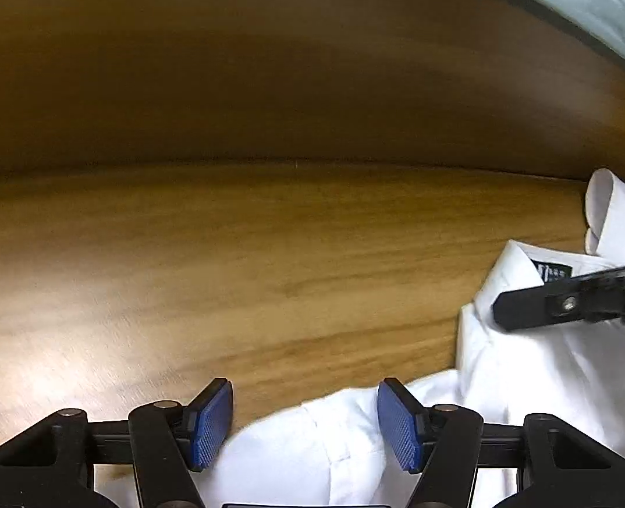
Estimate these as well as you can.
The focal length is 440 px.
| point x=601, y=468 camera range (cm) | 6.7 |
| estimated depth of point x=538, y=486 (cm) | 6.1 |
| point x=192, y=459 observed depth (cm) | 9.3 |
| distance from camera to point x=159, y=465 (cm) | 7.2 |
